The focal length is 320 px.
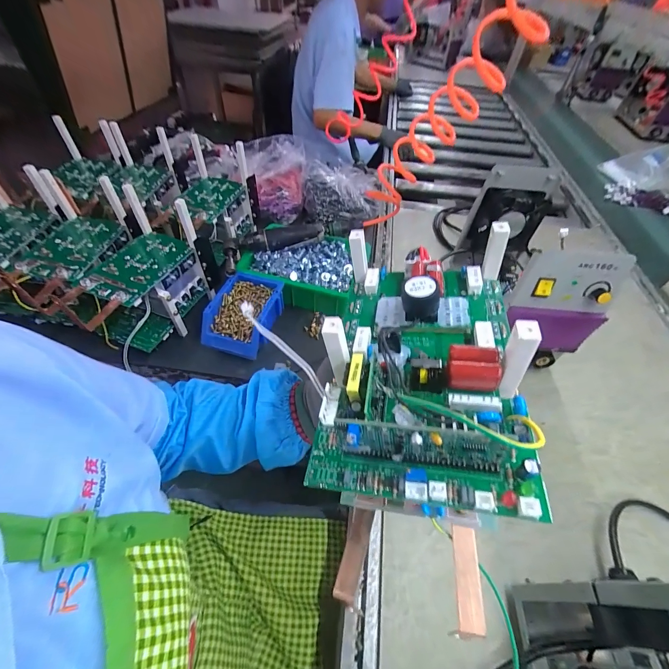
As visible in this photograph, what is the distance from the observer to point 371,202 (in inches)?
33.52

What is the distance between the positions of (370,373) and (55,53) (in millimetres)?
2224

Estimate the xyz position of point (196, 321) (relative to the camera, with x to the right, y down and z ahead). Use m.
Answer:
(-0.264, -0.025, 0.606)

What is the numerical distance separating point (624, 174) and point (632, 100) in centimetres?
76.8

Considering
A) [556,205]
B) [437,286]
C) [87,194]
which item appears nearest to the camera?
[437,286]

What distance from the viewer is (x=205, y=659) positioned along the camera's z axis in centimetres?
34.6

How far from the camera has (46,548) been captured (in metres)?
0.171

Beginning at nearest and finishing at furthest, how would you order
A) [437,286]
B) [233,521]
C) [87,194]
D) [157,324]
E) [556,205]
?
1. [437,286]
2. [233,521]
3. [157,324]
4. [87,194]
5. [556,205]

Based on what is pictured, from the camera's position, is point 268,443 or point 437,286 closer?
point 437,286

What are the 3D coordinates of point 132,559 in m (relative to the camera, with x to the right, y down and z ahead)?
(-0.136, 0.152, 0.213)

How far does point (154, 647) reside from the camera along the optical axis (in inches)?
7.84

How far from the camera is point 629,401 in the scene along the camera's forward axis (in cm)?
55.5

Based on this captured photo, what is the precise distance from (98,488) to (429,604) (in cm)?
38.8

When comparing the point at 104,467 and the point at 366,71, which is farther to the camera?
the point at 366,71

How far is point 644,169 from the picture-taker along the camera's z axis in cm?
110.9

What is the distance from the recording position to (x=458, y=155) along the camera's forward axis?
1.219 metres

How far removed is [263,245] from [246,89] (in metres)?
2.193

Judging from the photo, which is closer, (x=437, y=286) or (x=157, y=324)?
(x=437, y=286)

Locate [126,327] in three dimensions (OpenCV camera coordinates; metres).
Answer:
(-0.368, -0.013, 0.561)

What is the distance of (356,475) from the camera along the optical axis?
0.169 m

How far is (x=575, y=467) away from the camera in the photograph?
1.595 ft

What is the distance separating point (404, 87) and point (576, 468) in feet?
6.297

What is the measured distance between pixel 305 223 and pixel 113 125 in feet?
1.621
